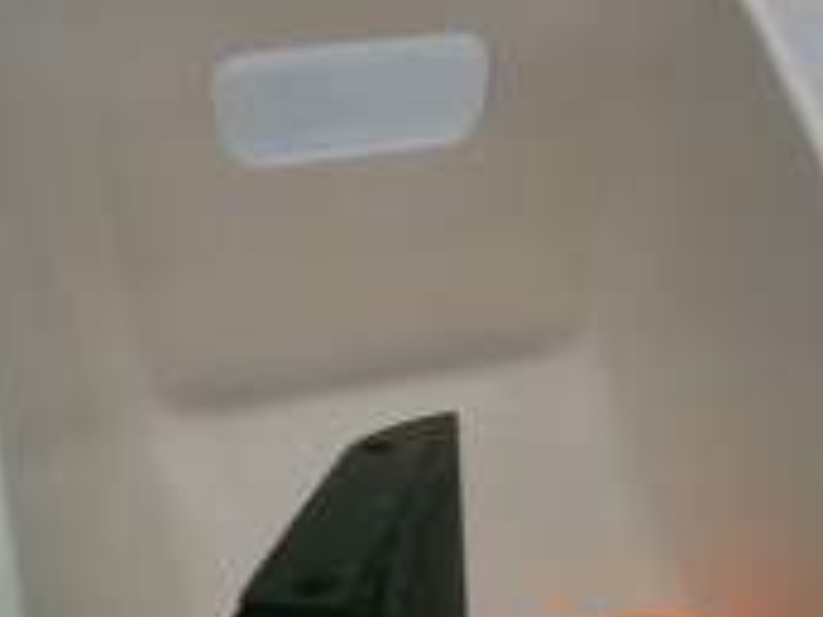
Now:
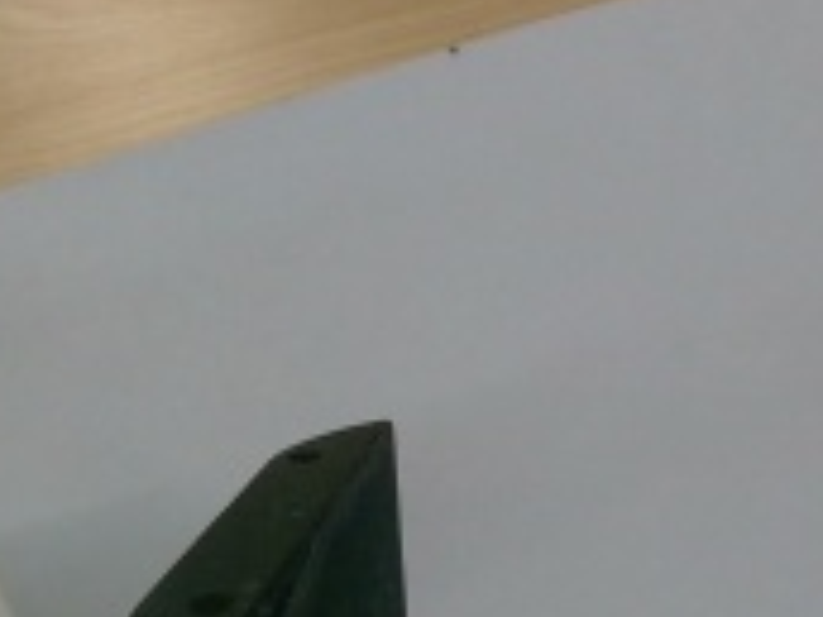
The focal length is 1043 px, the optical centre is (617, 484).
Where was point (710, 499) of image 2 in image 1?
out of view
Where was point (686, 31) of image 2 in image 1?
out of view
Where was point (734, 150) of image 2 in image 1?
out of view
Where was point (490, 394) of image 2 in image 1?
out of view
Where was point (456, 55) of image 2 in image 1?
out of view
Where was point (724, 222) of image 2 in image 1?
out of view
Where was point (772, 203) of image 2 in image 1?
out of view
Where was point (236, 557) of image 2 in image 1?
on the gripper
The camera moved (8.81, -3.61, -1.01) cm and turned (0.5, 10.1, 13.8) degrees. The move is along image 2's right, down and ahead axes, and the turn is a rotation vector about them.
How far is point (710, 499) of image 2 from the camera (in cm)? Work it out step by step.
In image 1: out of view, so can't triangulate
Depth by eye ≈ 28.1 cm
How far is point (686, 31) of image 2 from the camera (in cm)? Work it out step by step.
In image 1: out of view, so can't triangulate
Depth by eye ≈ 37.1 cm
